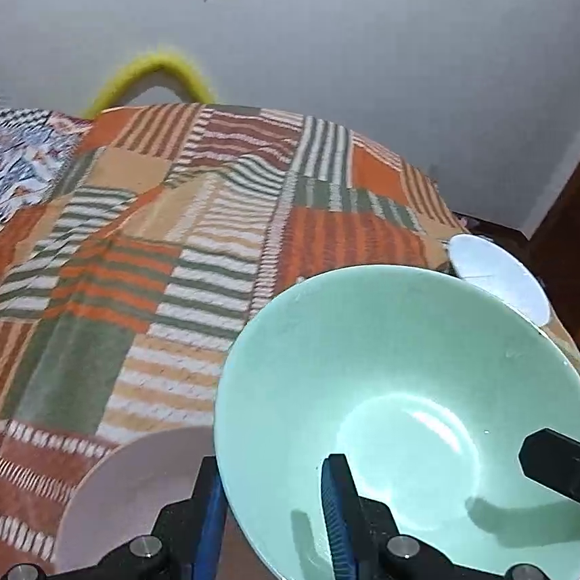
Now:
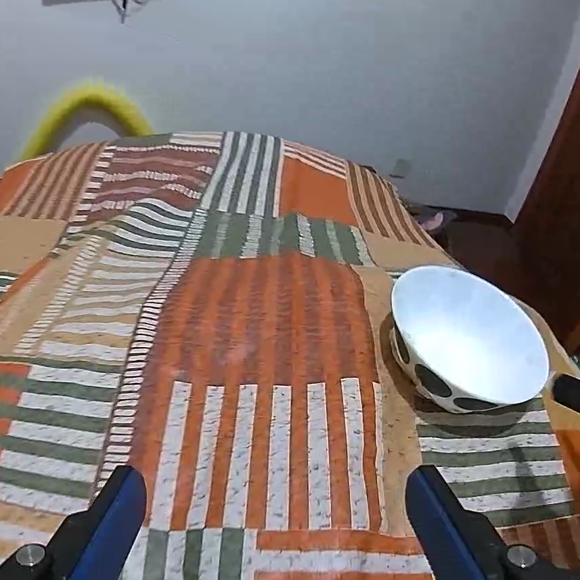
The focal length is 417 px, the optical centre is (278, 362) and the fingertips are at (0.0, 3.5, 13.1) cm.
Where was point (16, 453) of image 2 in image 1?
[173, 306]
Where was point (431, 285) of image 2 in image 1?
[474, 246]
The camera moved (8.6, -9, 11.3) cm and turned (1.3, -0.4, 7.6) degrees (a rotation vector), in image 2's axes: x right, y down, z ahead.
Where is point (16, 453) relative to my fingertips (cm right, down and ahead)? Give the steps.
In image 1: (173, 306)
Lens distortion: too large to triangulate
Estimated depth ≈ 23.8 cm
Right of the camera ≈ -17.9 cm
Down from the camera ≈ 6.2 cm
Offset = (right, down, depth) − fingertips = (-17.9, 6.2, 23.8) − (0.0, 3.5, 13.1) = (-17.9, 2.7, 10.7) cm
Would the fingertips close on that exact spot? no
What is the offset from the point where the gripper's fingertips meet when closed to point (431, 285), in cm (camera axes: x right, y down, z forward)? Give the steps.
In image 1: (474, 246)
Lens distortion: too large to triangulate
Estimated depth ≈ 33.9 cm
Right of the camera ≈ 13.2 cm
Down from the camera ≈ -6.6 cm
Offset = (right, down, depth) − fingertips = (13.2, -6.6, 33.9) − (0.0, 3.5, 13.1) = (13.2, -10.1, 20.8) cm
Would the fingertips close on that exact spot? no
